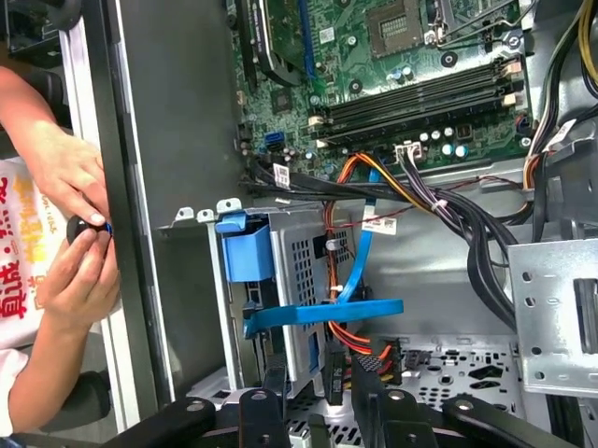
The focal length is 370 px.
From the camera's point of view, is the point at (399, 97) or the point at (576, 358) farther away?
The point at (399, 97).
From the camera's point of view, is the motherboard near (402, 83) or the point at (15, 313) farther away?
The point at (15, 313).
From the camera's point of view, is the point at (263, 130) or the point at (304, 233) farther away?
The point at (263, 130).
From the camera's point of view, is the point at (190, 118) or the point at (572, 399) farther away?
The point at (190, 118).
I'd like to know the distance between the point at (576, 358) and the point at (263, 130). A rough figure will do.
294 mm.
